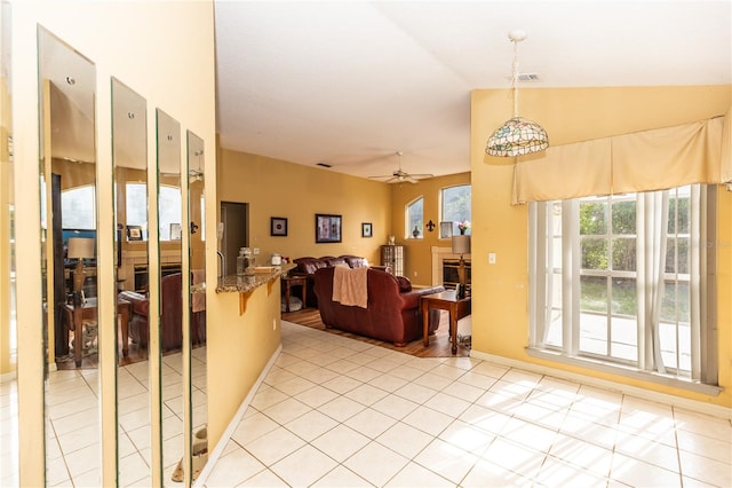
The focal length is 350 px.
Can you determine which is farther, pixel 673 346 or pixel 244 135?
pixel 244 135

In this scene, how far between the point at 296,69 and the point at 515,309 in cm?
317

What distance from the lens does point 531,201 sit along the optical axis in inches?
135

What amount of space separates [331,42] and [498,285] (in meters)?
2.80

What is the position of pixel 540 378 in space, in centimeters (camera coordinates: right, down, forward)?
(167, 128, 332)

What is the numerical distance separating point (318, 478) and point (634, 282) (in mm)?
2972

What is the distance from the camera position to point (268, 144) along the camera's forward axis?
234 inches

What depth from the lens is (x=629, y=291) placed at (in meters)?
3.04

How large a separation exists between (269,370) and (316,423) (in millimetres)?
1157

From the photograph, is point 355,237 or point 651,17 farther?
point 355,237

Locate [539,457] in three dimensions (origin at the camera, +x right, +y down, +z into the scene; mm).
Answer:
(1067, 1314, 2137)

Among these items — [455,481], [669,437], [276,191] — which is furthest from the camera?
[276,191]

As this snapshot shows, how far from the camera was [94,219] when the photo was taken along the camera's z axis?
3.50 ft

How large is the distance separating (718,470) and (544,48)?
2921 mm

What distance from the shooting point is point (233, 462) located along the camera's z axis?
2078mm

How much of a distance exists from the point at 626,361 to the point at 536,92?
2.61 meters

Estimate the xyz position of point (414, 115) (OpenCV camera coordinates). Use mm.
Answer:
(625, -1656, 4465)

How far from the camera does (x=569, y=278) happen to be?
3.32 meters

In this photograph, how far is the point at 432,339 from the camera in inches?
180

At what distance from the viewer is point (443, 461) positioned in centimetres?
210

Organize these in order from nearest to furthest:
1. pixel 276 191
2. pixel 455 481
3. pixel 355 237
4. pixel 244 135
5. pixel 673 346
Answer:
pixel 455 481 < pixel 673 346 < pixel 244 135 < pixel 276 191 < pixel 355 237

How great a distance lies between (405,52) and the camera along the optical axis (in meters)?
2.89

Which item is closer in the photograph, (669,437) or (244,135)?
(669,437)
